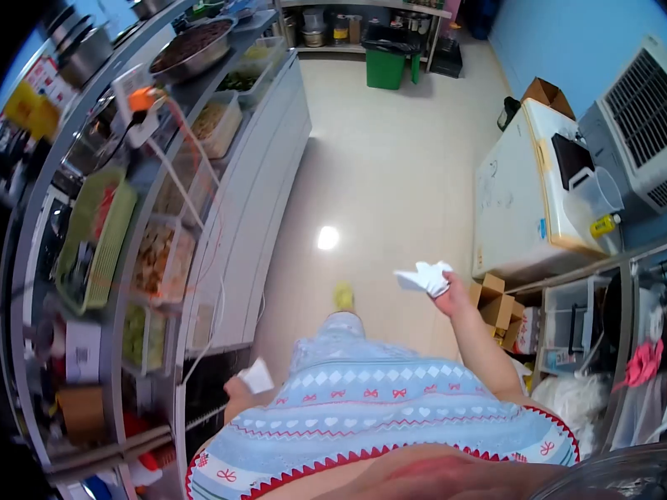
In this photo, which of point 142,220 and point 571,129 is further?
point 571,129

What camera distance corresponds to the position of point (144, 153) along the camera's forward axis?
52.1 centimetres

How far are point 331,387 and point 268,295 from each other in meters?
1.197

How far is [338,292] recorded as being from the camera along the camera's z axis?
1407mm

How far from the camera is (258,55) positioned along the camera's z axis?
0.907m

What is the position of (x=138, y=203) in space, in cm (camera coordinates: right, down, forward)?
(-51.7, -12.2, 52.4)

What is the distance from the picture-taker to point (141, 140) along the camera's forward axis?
0.426 metres

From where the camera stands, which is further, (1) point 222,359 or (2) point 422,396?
(1) point 222,359

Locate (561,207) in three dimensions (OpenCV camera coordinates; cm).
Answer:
(83.4, -16.1, 65.6)

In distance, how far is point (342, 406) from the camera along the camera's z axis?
243 mm

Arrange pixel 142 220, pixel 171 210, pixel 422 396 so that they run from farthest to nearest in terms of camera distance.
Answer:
pixel 171 210, pixel 142 220, pixel 422 396

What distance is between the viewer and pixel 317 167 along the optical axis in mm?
1755

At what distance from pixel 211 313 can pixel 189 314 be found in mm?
127

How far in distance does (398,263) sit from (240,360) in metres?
1.135

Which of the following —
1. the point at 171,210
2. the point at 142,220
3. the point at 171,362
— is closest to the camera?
the point at 142,220

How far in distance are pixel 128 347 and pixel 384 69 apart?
2.278m

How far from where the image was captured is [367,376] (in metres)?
0.289

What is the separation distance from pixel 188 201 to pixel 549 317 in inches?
53.69

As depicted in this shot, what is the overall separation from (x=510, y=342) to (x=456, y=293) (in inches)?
35.92

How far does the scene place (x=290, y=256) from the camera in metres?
1.549

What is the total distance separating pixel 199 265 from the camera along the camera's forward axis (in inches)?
30.26

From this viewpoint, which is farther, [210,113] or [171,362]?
[210,113]

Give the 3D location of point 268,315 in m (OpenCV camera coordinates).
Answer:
(-0.367, 0.365, 1.380)
